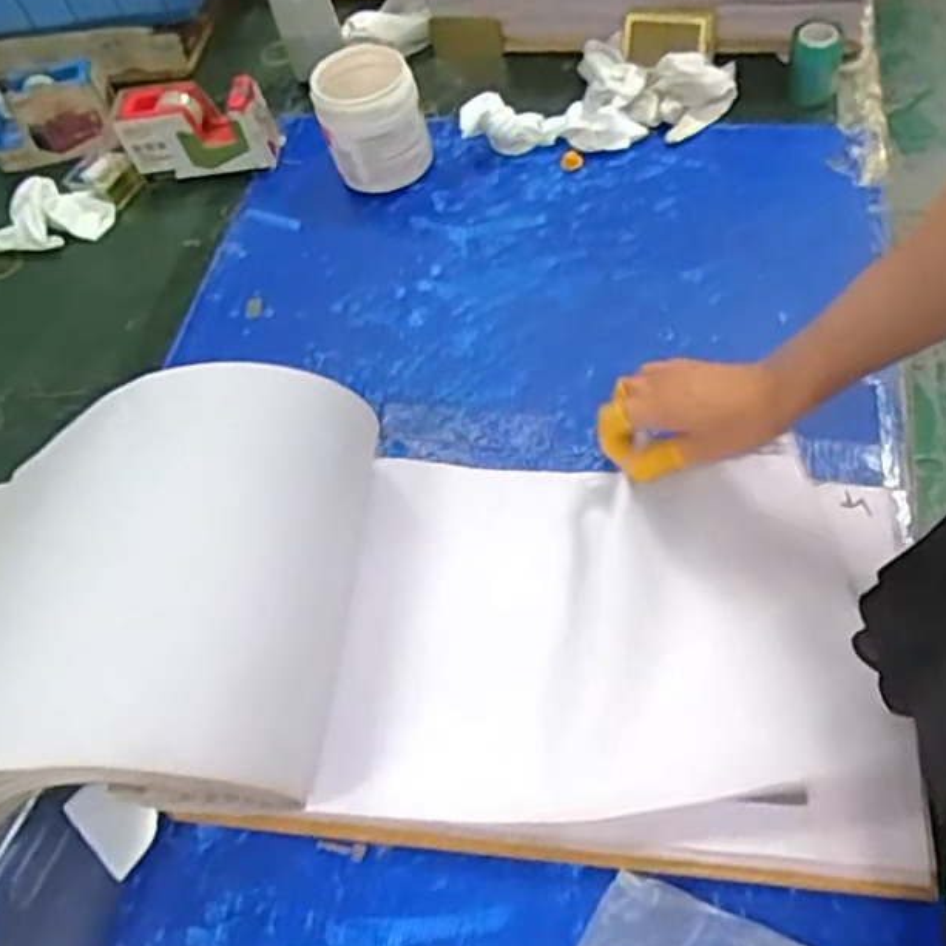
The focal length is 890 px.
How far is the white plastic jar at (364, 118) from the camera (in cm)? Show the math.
Edges: (347, 46), (396, 191)
True size ~ 15.0 cm
Size in the image = sqrt((396 - 347)**2 + (191 - 46)**2) = 153 px
Distance = focal length * true size / size in the image = 890 * 15.0 / 153 = 87.3 cm
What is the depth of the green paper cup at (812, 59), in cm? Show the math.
Edges: (821, 21), (808, 108)
True size ~ 8.9 cm
Size in the image = sqrt((821 - 808)**2 + (108 - 21)**2) = 88 px
Distance = focal length * true size / size in the image = 890 * 8.9 / 88 = 90.0 cm
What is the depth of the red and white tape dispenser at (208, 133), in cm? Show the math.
Edges: (118, 137), (275, 120)
True size ~ 16.3 cm
Size in the image = sqrt((275 - 118)**2 + (137 - 120)**2) = 158 px
Distance = focal length * true size / size in the image = 890 * 16.3 / 158 = 91.8 cm
